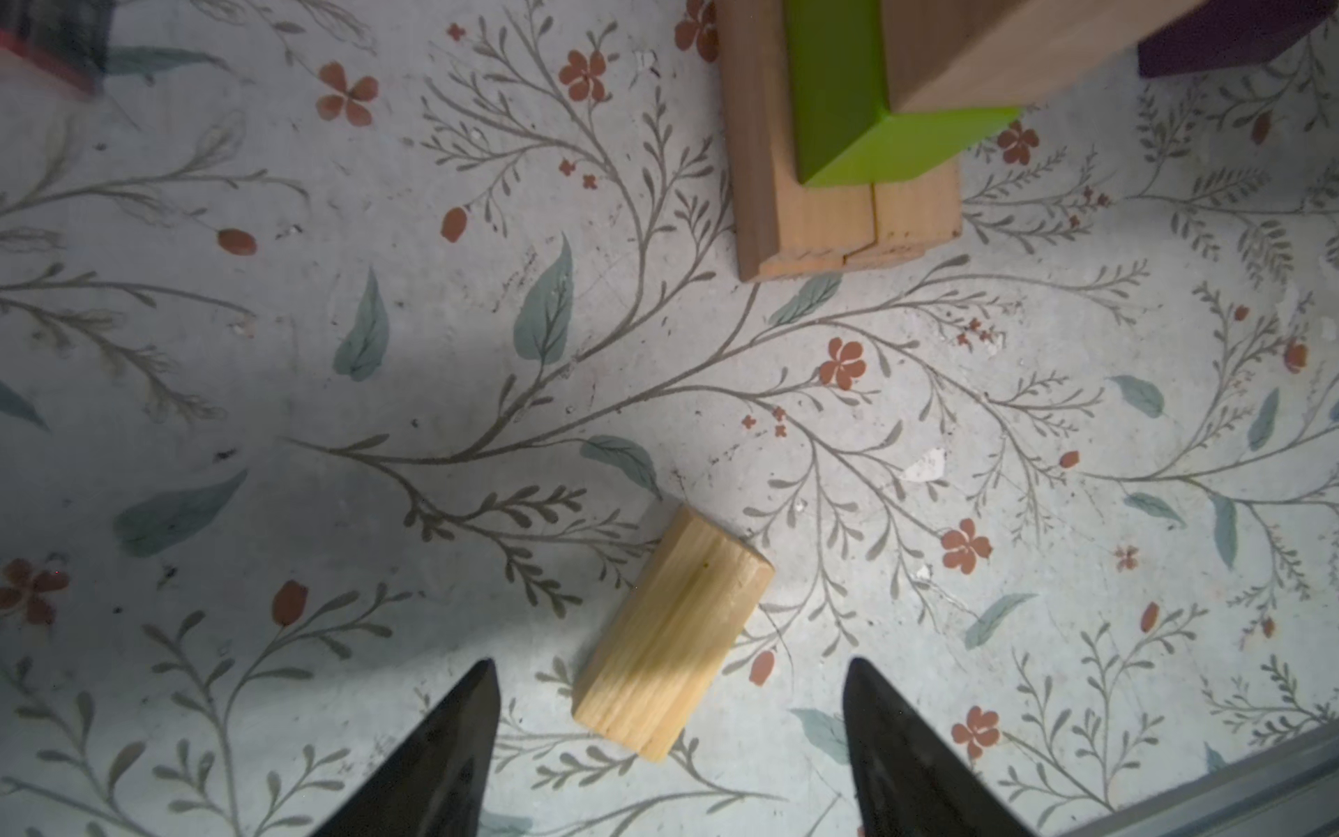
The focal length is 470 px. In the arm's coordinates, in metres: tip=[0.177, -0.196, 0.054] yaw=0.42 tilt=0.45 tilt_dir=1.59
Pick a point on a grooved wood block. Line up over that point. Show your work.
Grooved wood block: pixel (653, 667)
Going straight down, the gripper lands at: (643, 615)
Gap right in the image ≈ 0.003 m
Gap up in the image ≈ -0.013 m
Image right, in the arm's axes = (cos(yaw), sin(yaw)) = (cos(0.42), sin(0.42)) = (0.913, 0.408)
Image up, in the arm's axes = (-sin(yaw), cos(yaw)) = (-0.408, 0.913)
Move = gap right · image right + gap up · image up = 0.003 · (0.913, 0.408) + (-0.013) · (-0.408, 0.913) = (0.008, -0.011) m
New position = tip + move = (0.177, -0.196) + (0.008, -0.011) = (0.185, -0.207) m
Length of the move = √(0.008² + (-0.011)²) = 0.014 m
Lined up to begin with (within 0.02 m)? 0.014 < 0.02, so yes
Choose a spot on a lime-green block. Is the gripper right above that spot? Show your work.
Lime-green block: pixel (858, 144)
Going straight down, the gripper lands at: (643, 615)
Gap right in the image ≈ 0.037 m
Gap up in the image ≈ 0.101 m
Image right, in the arm's axes = (cos(yaw), sin(yaw)) = (cos(0.42), sin(0.42)) = (0.913, 0.408)
Image up, in the arm's axes = (-sin(yaw), cos(yaw)) = (-0.408, 0.913)
Move = gap right · image right + gap up · image up = 0.037 · (0.913, 0.408) + 0.101 · (-0.408, 0.913) = (-0.007, 0.107) m
New position = tip + move = (0.177, -0.196) + (-0.007, 0.107) = (0.170, -0.089) m
Length of the move = √((-0.007)² + 0.107²) = 0.107 m
Lined up (within 0.02 m)? 0.107 ≥ 0.02, so no
